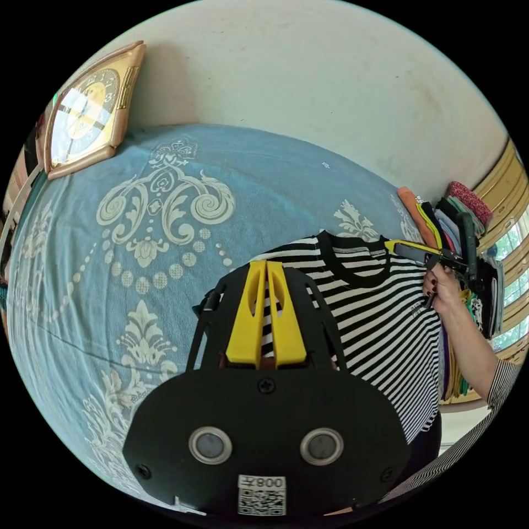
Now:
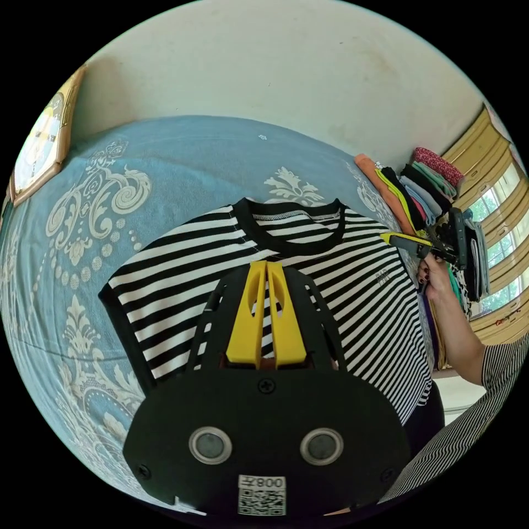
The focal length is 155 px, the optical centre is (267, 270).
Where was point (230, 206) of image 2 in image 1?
[315, 238]
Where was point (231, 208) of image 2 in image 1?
[316, 240]
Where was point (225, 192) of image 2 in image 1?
[304, 220]
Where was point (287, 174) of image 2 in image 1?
[350, 208]
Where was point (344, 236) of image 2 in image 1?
[390, 270]
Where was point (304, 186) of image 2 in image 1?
[363, 221]
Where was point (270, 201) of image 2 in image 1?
[341, 234]
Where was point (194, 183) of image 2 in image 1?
[277, 206]
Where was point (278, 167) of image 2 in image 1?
[342, 199]
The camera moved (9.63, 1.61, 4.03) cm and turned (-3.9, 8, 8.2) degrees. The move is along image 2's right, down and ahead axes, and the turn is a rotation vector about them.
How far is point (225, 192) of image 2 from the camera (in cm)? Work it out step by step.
Same point in image 1: (304, 220)
Lens distortion: too large to triangulate
Estimated depth ≈ 26.2 cm
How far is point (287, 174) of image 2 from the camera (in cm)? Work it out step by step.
Same point in image 1: (350, 208)
Lens distortion: too large to triangulate
Estimated depth ≈ 34.9 cm
